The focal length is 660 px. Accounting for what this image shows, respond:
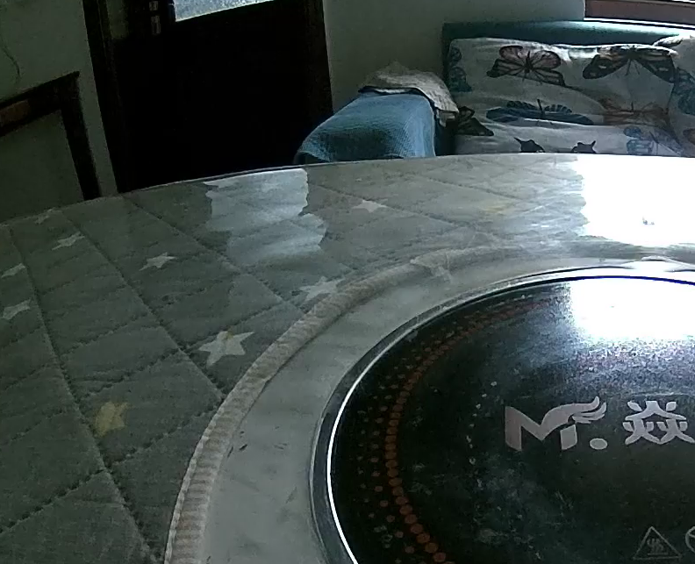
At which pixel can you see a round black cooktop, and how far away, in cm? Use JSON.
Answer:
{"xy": [649, 496], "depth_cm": 17.5}

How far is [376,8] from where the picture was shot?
1.959m

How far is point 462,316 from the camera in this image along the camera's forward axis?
29.4 cm

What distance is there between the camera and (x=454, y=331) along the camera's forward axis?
282mm

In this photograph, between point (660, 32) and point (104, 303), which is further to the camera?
point (660, 32)

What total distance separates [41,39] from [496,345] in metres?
2.572

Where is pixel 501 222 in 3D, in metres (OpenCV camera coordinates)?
(0.091, -0.037, 0.390)

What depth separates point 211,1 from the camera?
2.416 metres

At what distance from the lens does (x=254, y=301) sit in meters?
0.344

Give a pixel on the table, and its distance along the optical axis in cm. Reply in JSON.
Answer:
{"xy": [46, 365], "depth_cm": 32.9}

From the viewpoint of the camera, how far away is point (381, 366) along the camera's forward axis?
26.8 cm

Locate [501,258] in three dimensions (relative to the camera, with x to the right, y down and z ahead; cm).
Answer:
(8.1, -1.4, 34.4)

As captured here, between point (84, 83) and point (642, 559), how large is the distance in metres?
2.555

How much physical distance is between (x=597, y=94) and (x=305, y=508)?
166.8cm

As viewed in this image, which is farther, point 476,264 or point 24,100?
point 24,100

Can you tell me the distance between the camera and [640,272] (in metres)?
0.310

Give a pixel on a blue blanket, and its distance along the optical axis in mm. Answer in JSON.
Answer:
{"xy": [372, 132], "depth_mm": 1300}

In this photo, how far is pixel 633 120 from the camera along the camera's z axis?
63.07 inches

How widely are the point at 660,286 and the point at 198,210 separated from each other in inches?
13.86

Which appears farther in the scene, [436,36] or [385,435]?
[436,36]
